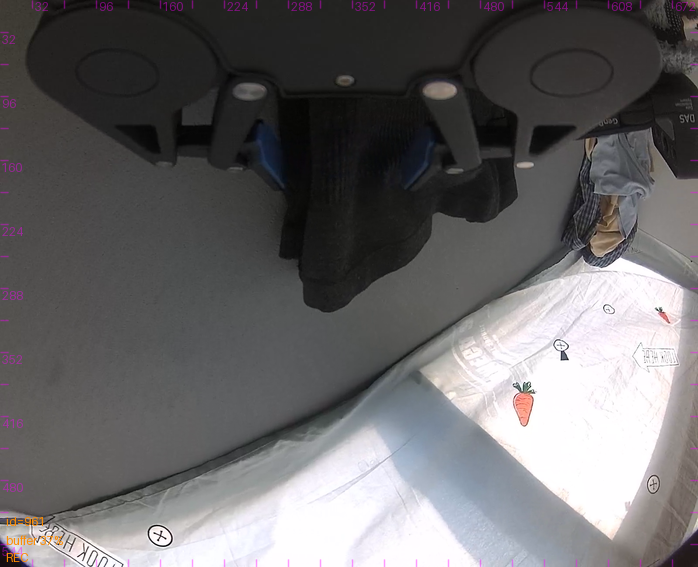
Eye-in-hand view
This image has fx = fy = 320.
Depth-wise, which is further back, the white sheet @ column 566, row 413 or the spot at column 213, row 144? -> The white sheet @ column 566, row 413.
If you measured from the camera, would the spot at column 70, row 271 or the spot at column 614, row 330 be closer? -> The spot at column 70, row 271.
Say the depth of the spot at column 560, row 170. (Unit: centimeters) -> 44.8cm.
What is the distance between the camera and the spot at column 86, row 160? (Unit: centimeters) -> 12.1cm.
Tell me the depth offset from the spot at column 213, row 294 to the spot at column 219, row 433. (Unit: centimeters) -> 7.3cm.
